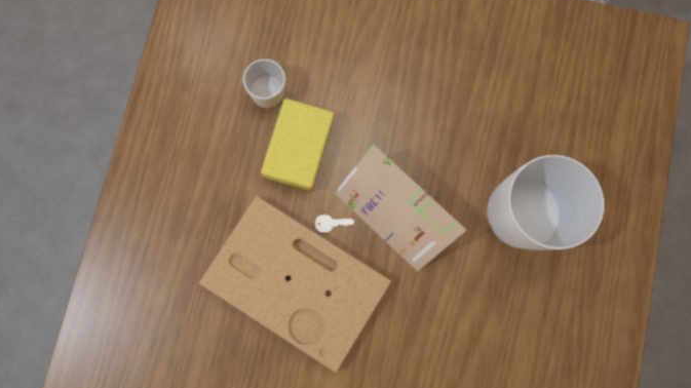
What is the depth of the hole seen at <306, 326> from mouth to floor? 7 mm
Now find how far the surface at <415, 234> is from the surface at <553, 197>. 203 mm
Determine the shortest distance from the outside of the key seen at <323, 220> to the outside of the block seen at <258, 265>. 7 mm
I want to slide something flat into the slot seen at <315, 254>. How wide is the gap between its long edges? 16 mm
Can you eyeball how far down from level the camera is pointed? 80°
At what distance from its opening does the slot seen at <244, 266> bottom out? 6 mm
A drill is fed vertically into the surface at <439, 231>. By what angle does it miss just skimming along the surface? 39°
